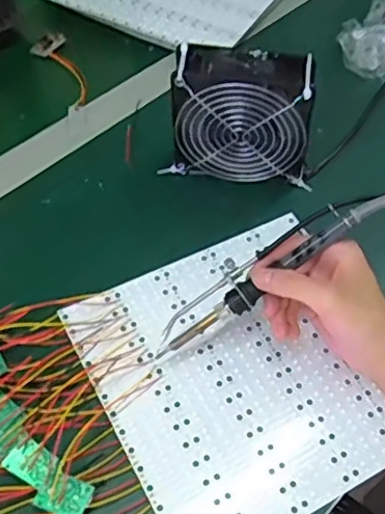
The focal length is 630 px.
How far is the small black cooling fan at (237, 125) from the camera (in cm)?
56.0
